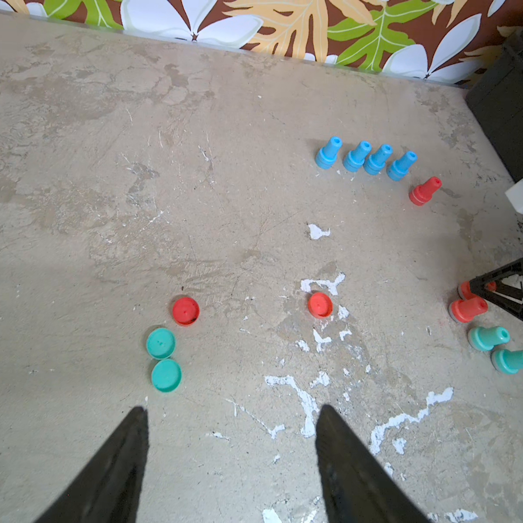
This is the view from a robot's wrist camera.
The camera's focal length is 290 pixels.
the teal stamps separation from fingertips = 38.0 cm
